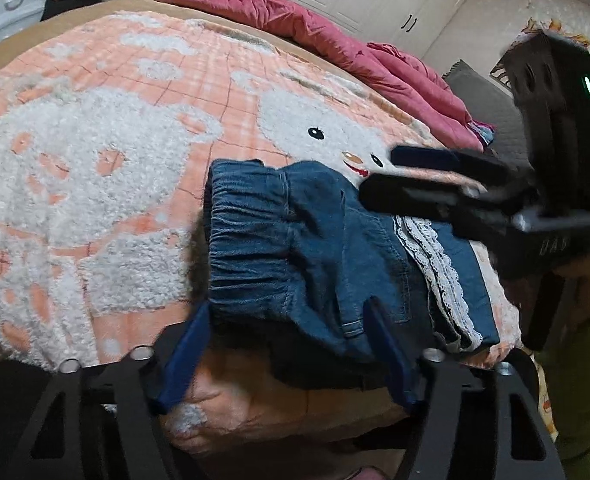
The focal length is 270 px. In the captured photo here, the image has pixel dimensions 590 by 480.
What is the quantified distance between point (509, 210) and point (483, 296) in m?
0.285

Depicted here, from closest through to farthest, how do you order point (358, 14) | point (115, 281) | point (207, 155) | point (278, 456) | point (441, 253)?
point (115, 281) < point (207, 155) < point (441, 253) < point (278, 456) < point (358, 14)

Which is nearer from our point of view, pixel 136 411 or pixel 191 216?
pixel 136 411

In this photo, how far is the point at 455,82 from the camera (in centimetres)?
165.6

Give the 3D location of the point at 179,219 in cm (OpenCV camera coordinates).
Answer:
(-7.2, -1.3, 15.4)

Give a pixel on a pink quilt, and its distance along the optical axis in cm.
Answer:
[330, 38], 81.6 cm

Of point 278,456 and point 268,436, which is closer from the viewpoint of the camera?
point 268,436

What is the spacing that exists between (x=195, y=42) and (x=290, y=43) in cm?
63.4

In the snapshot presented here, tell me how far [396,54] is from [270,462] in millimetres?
1747

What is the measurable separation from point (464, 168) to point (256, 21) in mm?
1026

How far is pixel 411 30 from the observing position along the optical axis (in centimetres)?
201.3

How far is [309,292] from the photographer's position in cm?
11.8

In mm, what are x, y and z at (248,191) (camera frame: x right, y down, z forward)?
(-21, -22, 118)

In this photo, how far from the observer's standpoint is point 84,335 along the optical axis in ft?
0.309

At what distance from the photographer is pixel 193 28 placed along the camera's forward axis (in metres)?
0.427

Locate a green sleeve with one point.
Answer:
(589, 349)

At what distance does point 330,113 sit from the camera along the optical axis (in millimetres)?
424

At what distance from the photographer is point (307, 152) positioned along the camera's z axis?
29.4 centimetres

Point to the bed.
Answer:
[49, 47]

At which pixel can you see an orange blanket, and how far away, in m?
(113, 168), 0.148 m

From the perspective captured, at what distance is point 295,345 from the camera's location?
0.116 meters
